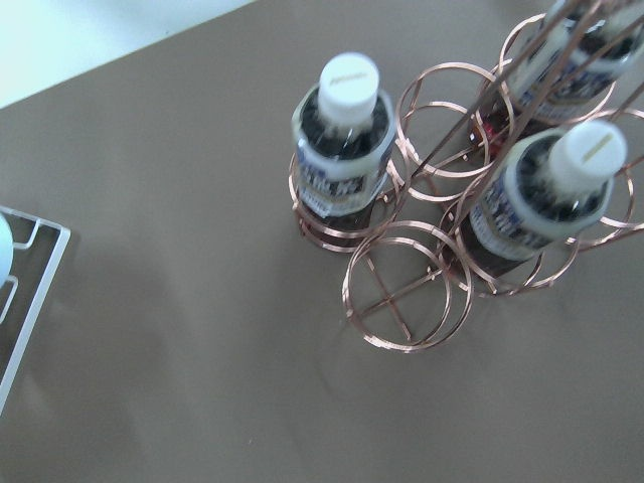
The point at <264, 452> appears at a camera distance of 411 millimetres.
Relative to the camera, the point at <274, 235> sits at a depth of 444 millimetres.
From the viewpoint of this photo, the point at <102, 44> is 588 millimetres away.
